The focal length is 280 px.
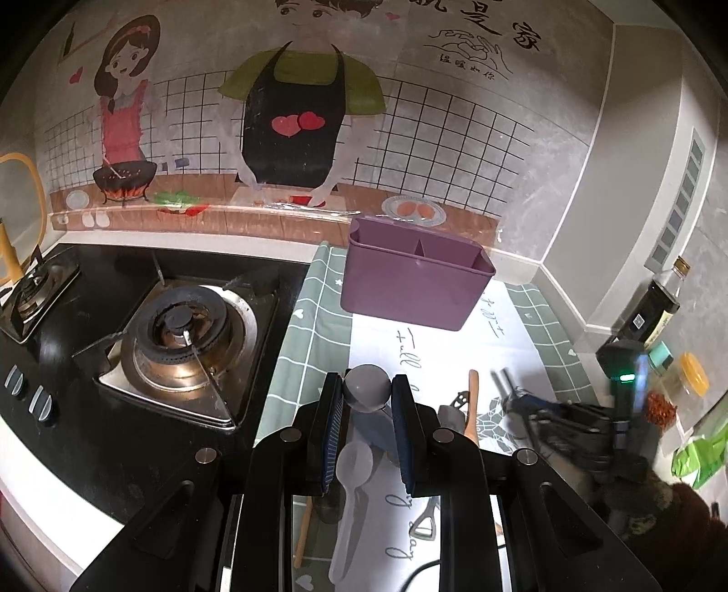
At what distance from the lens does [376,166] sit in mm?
418

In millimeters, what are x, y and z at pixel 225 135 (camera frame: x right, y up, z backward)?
(-235, 293, -365)

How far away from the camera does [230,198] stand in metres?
0.442

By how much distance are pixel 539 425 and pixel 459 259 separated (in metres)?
0.256

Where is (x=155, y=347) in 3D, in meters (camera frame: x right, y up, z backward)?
(-0.218, -0.040, -0.232)

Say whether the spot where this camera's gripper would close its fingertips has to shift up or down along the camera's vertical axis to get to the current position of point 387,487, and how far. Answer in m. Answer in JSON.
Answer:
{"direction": "down", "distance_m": 0.126}

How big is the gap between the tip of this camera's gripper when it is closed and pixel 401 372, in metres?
0.199

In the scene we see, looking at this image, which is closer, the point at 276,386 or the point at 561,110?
the point at 276,386

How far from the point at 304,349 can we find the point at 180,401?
0.485ft

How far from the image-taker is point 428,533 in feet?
0.600

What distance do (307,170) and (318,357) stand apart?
311mm

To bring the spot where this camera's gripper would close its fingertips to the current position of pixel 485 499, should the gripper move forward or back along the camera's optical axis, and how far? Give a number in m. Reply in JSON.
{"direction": "back", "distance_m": 0.079}

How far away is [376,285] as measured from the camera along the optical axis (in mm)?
347

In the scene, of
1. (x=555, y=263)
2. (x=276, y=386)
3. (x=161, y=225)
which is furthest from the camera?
(x=555, y=263)

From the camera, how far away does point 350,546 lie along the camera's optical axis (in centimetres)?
16.7

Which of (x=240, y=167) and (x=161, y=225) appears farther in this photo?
(x=161, y=225)

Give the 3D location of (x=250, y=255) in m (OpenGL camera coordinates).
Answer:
(-0.188, 0.088, -0.431)

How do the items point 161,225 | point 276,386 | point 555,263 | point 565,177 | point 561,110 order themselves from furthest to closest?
point 555,263 → point 161,225 → point 565,177 → point 561,110 → point 276,386

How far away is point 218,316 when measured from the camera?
28.0 centimetres

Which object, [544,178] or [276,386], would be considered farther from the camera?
[544,178]

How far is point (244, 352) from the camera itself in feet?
0.935

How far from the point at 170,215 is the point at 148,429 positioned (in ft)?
1.396

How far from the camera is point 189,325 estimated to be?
0.262 meters

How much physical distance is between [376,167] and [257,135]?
0.677 feet

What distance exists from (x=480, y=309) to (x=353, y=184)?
299mm

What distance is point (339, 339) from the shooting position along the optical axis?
1.111ft

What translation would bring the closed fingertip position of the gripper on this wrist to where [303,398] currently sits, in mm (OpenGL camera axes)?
(-59, -52, -128)
